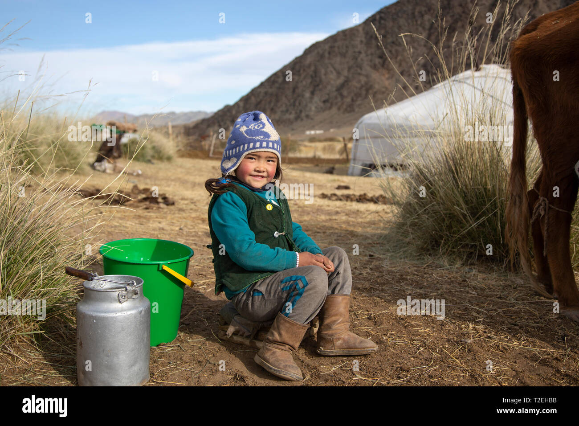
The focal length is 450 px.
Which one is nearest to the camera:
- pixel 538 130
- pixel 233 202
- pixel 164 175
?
pixel 233 202

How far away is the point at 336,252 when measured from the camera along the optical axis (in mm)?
2541

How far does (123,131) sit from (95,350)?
1065cm

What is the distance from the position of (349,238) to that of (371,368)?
2.80 m

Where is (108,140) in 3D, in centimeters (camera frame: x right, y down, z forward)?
(-385, -155, 955)

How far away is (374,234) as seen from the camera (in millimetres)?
5180

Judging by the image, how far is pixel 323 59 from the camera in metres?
54.8

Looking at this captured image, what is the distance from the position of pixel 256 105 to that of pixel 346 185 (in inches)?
1870

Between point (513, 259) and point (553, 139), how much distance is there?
1.23 meters

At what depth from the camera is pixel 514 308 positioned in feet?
9.92

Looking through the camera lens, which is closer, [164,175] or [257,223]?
[257,223]

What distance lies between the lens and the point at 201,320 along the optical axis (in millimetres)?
2859

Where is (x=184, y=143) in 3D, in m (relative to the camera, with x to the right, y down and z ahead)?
(-3.99, -2.65, 17.05)

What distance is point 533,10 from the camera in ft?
138

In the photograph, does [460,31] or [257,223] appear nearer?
[257,223]

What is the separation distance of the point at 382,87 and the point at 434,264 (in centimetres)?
4599

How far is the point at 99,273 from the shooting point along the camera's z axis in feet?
10.3

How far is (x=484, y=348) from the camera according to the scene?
98.9 inches

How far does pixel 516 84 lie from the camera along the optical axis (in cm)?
302

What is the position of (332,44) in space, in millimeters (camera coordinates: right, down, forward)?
(5353, -20994, 55750)

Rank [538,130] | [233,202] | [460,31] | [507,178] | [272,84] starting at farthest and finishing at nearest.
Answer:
1. [272,84]
2. [460,31]
3. [507,178]
4. [538,130]
5. [233,202]

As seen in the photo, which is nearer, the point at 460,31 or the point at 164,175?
the point at 164,175

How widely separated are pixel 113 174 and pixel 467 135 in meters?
7.77
